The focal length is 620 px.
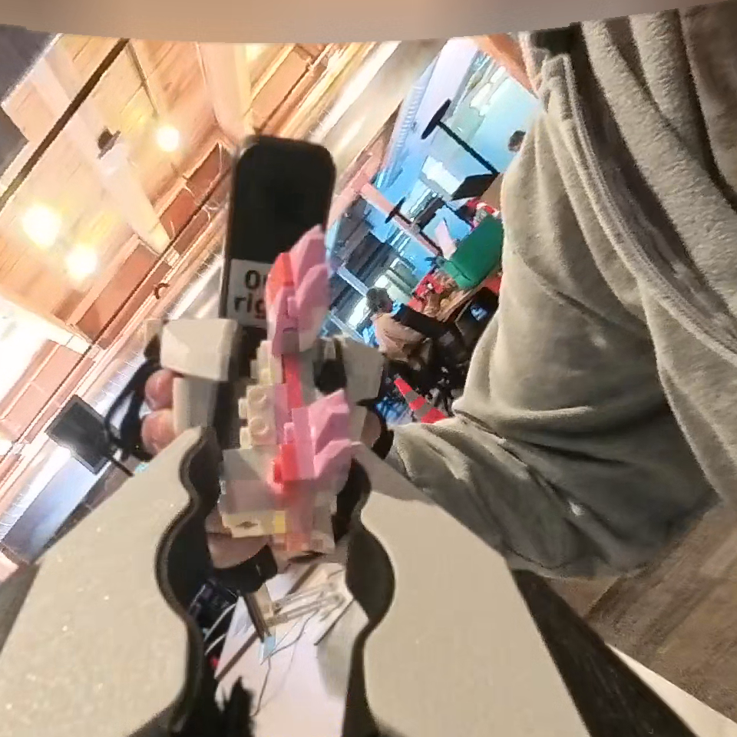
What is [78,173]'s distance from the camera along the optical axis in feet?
15.578

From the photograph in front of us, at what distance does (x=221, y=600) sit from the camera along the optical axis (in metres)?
3.257

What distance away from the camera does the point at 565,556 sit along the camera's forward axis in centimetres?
37.4

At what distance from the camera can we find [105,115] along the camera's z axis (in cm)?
440.5

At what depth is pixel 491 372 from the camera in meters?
0.394

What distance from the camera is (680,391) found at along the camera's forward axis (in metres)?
0.288

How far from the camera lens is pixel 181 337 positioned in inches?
7.18

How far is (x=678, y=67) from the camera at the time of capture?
247 millimetres
